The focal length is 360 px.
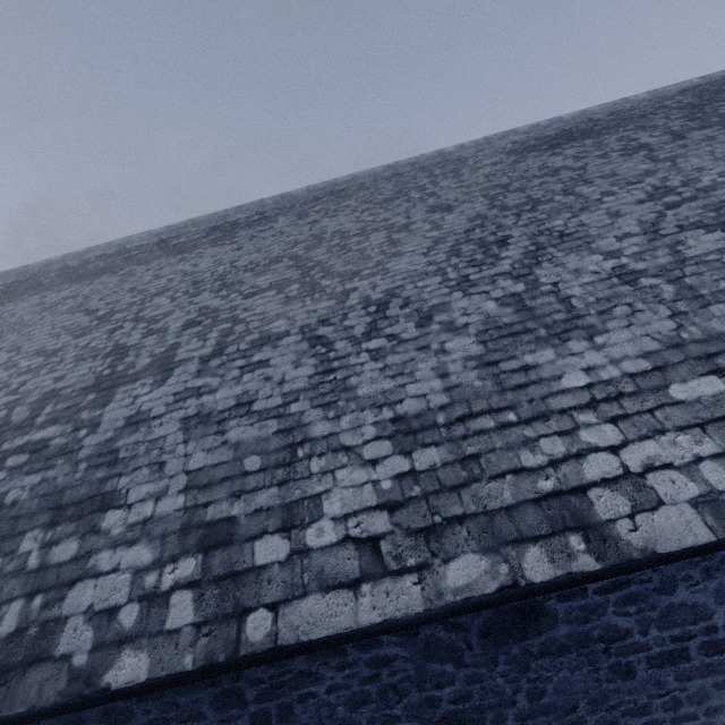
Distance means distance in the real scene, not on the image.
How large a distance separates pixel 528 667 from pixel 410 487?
1.84 m

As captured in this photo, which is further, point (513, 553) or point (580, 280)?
point (580, 280)

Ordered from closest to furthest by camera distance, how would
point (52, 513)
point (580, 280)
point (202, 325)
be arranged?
point (52, 513) → point (580, 280) → point (202, 325)

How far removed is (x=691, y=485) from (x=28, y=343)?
10415 millimetres

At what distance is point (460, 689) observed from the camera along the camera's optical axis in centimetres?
329

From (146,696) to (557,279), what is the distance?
6.71m

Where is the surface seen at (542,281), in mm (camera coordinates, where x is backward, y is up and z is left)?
(-5301, 1184, -2626)

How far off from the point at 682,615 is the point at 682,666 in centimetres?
49

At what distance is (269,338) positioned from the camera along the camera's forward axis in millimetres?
5660

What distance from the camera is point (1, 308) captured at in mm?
8578

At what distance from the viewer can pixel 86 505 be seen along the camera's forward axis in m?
4.29

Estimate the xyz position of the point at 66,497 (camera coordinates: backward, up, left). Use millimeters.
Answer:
(-4414, -1648, 3607)

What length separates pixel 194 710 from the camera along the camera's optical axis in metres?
3.30

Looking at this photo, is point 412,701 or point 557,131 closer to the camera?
point 412,701

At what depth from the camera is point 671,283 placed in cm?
482

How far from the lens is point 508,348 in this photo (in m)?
4.63

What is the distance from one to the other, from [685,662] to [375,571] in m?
2.92

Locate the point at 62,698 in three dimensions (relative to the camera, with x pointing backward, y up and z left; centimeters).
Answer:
(-309, -286, 255)

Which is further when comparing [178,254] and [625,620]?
[178,254]

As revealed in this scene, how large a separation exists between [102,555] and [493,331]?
5.25 m

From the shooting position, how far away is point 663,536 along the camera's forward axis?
3043 millimetres

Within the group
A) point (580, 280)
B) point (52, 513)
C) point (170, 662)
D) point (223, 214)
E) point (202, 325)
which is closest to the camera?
point (170, 662)

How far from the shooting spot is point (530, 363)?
4.43 m
